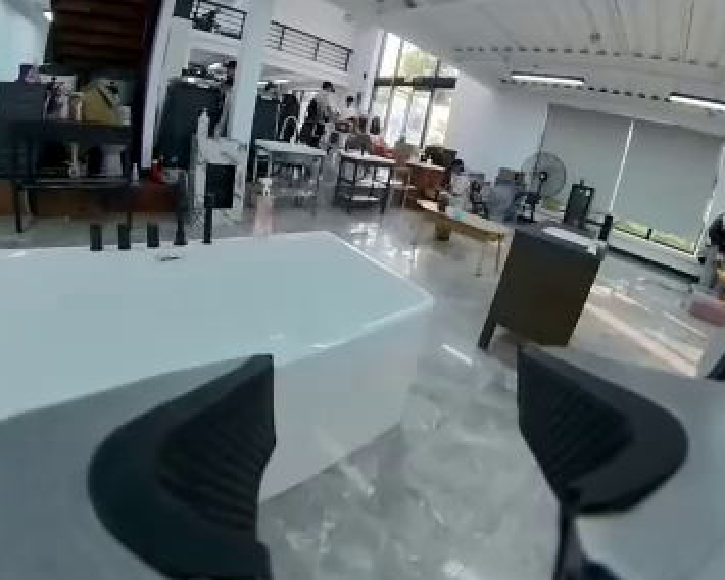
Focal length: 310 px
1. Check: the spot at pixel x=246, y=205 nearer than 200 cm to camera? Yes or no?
no
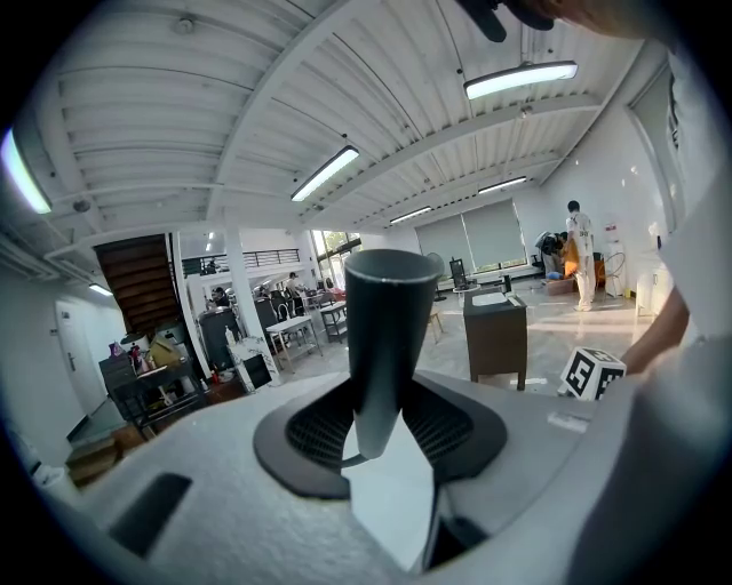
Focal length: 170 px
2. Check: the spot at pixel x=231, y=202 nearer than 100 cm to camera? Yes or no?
no
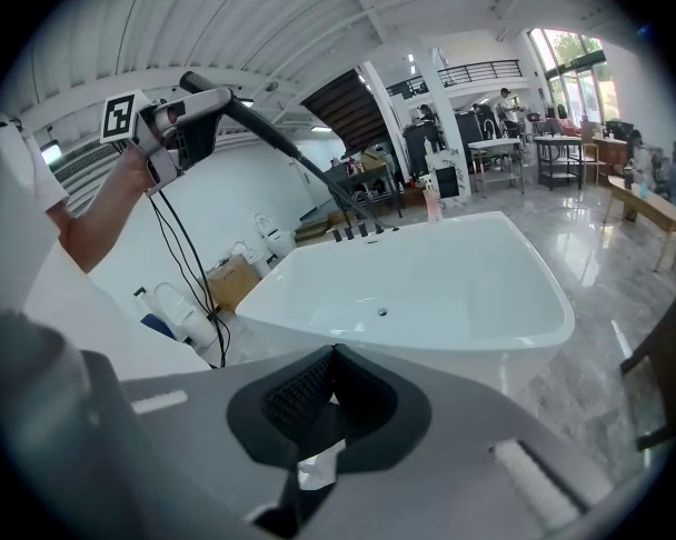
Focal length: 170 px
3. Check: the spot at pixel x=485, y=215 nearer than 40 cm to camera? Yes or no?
no
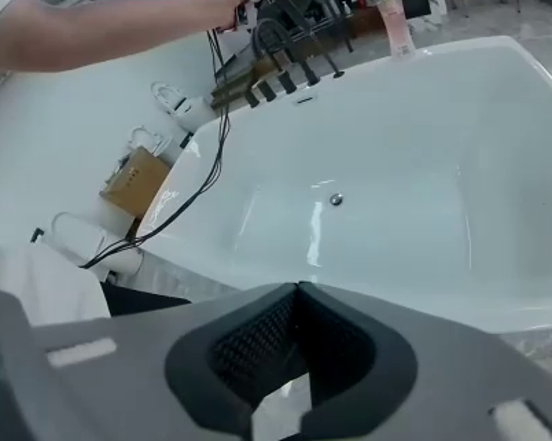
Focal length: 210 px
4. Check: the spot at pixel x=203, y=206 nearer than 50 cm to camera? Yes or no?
no
